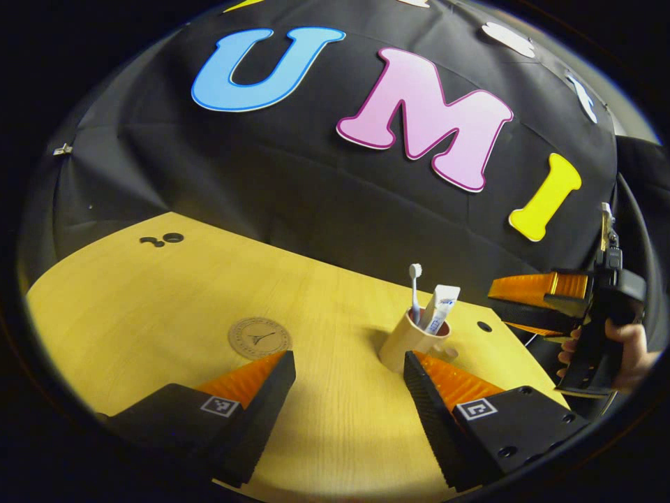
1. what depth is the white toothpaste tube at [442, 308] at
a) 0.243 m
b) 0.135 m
a
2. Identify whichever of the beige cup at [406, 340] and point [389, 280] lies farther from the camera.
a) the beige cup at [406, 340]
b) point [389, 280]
b
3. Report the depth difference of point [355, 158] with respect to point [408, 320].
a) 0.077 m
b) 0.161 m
b
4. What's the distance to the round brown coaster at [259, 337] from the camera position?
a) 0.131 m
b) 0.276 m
b
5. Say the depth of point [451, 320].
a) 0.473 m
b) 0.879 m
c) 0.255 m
a
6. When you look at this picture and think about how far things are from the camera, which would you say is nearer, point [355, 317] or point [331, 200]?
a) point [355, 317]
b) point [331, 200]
a
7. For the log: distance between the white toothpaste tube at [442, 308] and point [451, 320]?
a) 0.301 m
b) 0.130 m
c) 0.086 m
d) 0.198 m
a
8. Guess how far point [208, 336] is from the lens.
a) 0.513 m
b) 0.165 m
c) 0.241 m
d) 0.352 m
c
